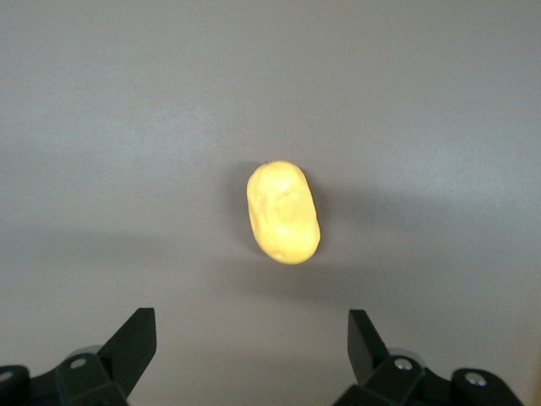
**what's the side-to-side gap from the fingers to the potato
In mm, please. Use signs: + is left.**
-16

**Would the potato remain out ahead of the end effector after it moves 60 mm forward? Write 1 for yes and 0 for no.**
1

